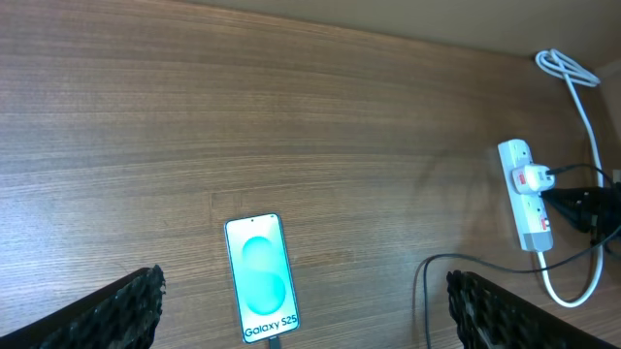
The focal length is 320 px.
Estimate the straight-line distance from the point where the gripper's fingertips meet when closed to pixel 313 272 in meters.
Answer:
0.334

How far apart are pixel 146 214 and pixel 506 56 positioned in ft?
2.477

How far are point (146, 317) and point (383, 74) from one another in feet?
1.742

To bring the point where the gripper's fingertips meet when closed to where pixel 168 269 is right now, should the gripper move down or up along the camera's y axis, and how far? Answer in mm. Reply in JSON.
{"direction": "down", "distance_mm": 74}

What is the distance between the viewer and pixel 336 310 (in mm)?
413

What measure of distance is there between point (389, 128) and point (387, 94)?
6.3 cm

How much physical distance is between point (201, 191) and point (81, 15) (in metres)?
0.270

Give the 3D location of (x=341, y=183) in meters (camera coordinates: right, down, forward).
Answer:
(0.044, 0.012, 0.462)

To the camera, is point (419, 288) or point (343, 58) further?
point (343, 58)

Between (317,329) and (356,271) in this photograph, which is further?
(356,271)

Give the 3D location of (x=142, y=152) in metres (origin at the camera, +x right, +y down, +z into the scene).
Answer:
(-0.205, -0.028, 0.380)

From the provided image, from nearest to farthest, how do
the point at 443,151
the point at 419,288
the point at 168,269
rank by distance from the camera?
the point at 168,269 → the point at 419,288 → the point at 443,151

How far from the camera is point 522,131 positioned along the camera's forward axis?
2.082 ft

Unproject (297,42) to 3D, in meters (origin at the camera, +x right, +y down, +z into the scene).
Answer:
(-0.022, -0.211, 0.498)

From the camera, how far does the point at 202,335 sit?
353mm

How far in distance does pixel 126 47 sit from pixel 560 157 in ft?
2.680

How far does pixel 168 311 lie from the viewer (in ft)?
1.140

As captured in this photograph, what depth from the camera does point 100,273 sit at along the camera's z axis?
1.099 feet

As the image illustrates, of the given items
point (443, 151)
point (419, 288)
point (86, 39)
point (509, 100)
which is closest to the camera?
point (86, 39)

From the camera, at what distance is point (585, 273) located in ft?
1.951

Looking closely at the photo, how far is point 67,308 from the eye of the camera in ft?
0.219

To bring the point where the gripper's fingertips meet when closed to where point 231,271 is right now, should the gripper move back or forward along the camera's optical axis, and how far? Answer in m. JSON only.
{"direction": "forward", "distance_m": 0.285}

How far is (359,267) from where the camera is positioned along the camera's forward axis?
0.439m

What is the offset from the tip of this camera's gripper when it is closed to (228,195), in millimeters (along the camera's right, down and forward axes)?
(-105, -8, 307)

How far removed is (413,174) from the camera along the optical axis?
0.513m

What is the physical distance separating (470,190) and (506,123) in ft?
0.615

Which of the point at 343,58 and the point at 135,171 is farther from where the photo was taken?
the point at 343,58
